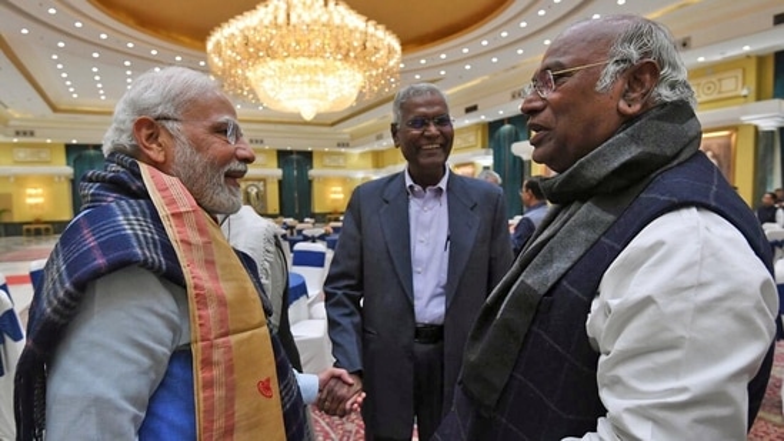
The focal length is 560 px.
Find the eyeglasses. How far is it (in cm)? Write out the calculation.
Pixel: (219, 129)
Opposite edges: (156, 119), (243, 134)
Span in the image = √((243 − 156)² + (134 − 119)²) = 88 px
Physical span ≈ 14.7 cm
Distance = focal length × physical span ÷ span in the image = 560 × 14.7 ÷ 88 = 93.5 cm
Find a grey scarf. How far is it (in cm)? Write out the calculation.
Pixel: (571, 237)
Opposite edges: (460, 383), (674, 103)
Span in the image = √((674 − 460)² + (383 − 103)²) = 352 px
Physical span ≈ 46.2 cm
Distance = focal length × physical span ÷ span in the image = 560 × 46.2 ÷ 352 = 73.5 cm
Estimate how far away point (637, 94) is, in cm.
75.9
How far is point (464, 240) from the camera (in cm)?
133.3
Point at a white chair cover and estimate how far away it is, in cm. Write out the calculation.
Pixel: (310, 266)
Opposite edges: (306, 241), (317, 296)
Span in the image = √((317 − 306)² + (296 − 241)²) = 56 px
Physical span ≈ 37.2 cm
Distance = focal length × physical span ÷ span in the image = 560 × 37.2 ÷ 56 = 372.0 cm
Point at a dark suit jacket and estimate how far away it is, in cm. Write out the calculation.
Pixel: (393, 287)
Opposite edges: (367, 421), (456, 176)
Span in the image = √((456 − 367)² + (421 − 176)²) = 261 px
Physical span ≈ 61.7 cm
Distance = focal length × physical span ÷ span in the image = 560 × 61.7 ÷ 261 = 132.4 cm
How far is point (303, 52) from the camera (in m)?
5.209
